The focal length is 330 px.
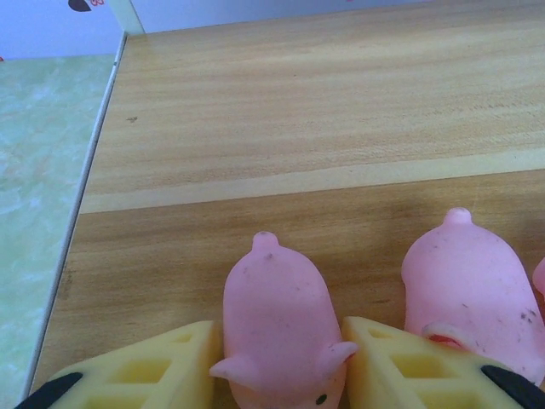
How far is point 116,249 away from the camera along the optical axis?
0.389ft

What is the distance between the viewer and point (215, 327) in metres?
0.09

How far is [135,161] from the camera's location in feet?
0.46

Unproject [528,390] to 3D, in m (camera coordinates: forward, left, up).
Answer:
(0.056, -0.043, -0.031)

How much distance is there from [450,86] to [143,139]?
0.456 feet

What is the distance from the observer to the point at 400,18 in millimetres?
179

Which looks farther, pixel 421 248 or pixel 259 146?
pixel 259 146

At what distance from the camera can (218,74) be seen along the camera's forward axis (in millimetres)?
164

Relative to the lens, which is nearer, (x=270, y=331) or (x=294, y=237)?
(x=270, y=331)

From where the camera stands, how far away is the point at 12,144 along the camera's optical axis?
37.6cm

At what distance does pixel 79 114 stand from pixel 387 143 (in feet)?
1.28

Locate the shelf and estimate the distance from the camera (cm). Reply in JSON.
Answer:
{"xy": [298, 128], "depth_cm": 14.2}

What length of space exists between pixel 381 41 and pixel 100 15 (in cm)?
39.4

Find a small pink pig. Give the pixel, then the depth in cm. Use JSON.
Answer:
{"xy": [277, 311], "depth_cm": 7.8}

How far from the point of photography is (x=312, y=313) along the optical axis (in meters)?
0.08

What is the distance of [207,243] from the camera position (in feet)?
0.38

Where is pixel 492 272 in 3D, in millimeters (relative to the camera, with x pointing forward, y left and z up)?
(80, -53, -16)

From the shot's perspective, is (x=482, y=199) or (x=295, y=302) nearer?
(x=295, y=302)

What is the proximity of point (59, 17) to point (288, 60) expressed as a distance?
405mm
